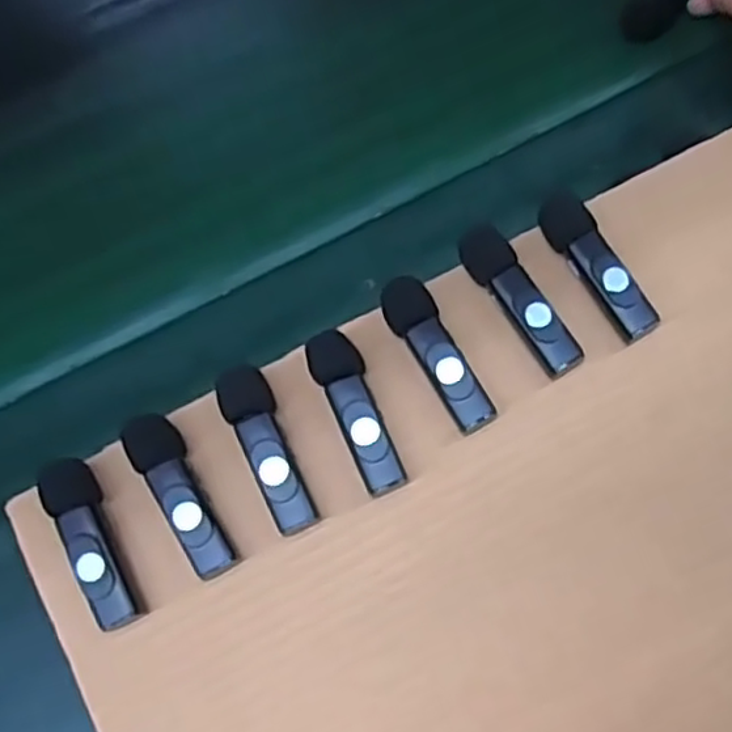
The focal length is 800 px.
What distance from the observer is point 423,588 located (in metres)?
0.29

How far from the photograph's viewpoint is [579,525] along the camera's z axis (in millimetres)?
284

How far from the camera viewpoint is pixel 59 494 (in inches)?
12.08

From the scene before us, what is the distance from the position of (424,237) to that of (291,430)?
0.405ft

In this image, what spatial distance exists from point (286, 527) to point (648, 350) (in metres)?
0.15

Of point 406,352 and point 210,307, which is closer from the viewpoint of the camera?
point 406,352

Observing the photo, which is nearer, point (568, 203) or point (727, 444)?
point (727, 444)

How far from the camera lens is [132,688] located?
291mm

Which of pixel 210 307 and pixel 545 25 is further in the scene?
pixel 545 25

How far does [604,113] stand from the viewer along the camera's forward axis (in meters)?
0.40

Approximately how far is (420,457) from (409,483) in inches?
0.43

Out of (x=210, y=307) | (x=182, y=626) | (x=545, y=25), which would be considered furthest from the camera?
(x=545, y=25)

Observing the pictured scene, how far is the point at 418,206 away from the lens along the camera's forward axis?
0.39m

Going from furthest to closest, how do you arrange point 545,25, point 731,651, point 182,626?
point 545,25
point 182,626
point 731,651

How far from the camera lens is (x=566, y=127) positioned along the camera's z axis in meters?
0.40

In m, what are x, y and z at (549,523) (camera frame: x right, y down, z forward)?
(0.068, 0.058, 0.286)

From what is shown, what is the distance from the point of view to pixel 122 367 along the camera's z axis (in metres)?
0.40

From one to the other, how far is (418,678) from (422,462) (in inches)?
3.12

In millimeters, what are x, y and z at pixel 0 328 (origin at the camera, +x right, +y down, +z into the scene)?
(-177, -16, 435)

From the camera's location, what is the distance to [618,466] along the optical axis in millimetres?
287

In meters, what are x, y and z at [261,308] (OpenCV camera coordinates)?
(-0.047, -0.025, 0.391)

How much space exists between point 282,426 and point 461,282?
8.9cm

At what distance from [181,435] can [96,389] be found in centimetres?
9.6
